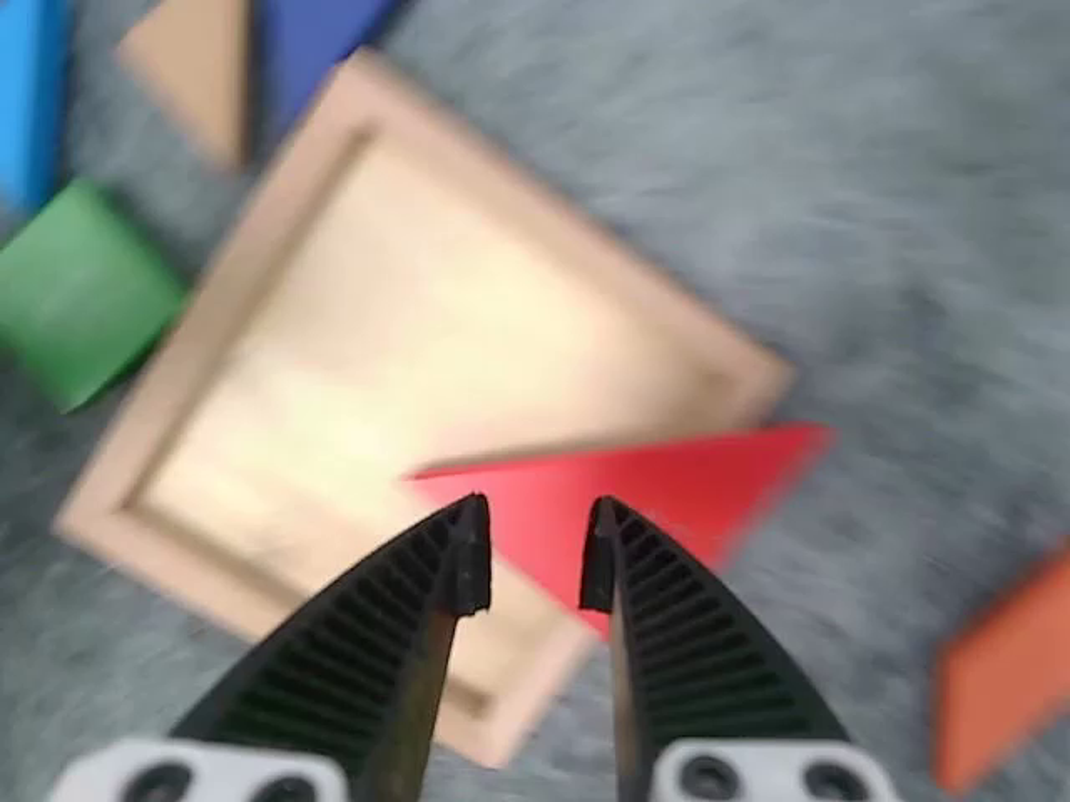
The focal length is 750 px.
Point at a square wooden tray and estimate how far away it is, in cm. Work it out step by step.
Pixel: (403, 335)
Opposite edges: (252, 640), (574, 211)
Size in the image = sqrt((574 - 252)^2 + (640 - 211)^2) = 536 px
Actual size: about 12.6 cm
Distance from the camera = focal length * actual size / size in the image = 750 * 12.6 / 536 = 17.6 cm
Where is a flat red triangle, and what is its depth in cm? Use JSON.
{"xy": [686, 478], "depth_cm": 17.6}
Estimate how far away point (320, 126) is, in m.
0.163
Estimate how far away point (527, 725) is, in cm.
18.6
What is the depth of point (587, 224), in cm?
16.7
